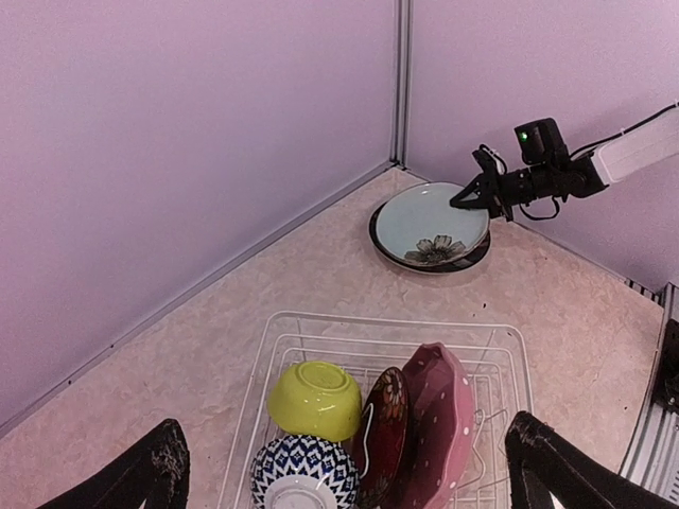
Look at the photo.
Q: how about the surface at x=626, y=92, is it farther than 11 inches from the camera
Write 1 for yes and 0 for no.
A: 1
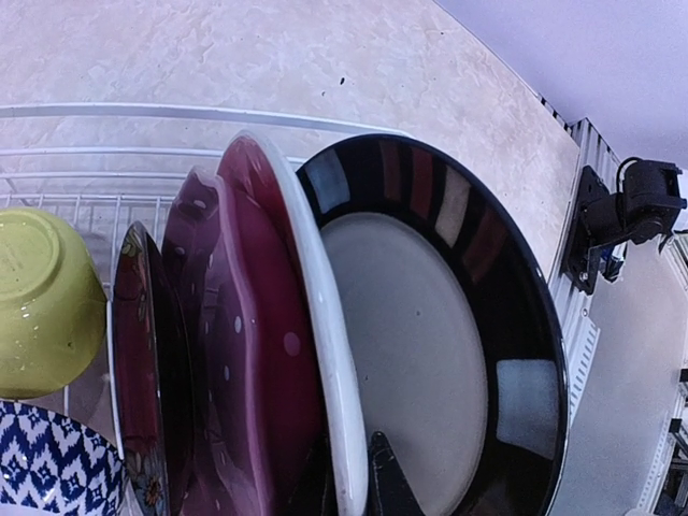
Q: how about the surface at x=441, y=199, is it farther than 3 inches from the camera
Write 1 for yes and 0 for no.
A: 1
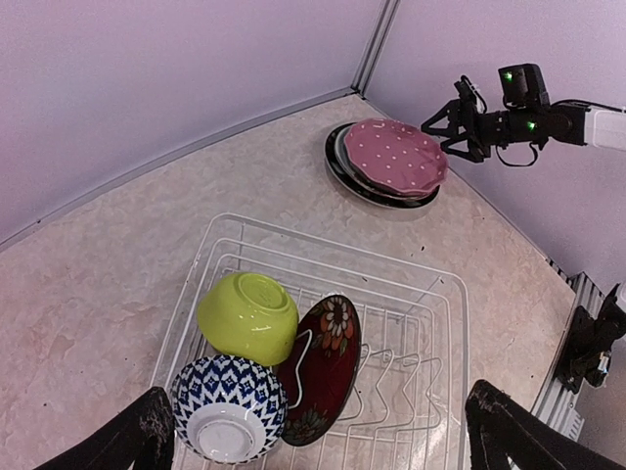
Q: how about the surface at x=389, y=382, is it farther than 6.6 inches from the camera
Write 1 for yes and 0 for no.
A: 1
